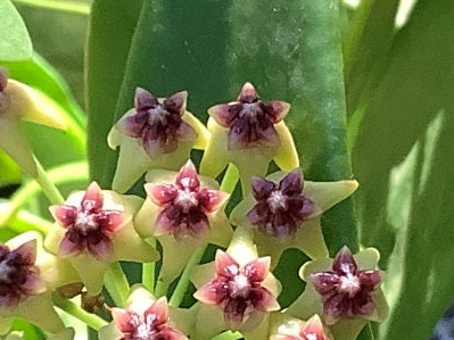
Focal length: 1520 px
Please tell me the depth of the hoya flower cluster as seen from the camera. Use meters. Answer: about 0.172 metres
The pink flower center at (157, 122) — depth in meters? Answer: about 0.172 metres
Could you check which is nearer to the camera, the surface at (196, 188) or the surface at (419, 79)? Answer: the surface at (196, 188)
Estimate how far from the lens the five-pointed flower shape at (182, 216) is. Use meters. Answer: about 0.167 metres
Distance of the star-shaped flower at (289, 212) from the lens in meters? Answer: about 0.167 metres
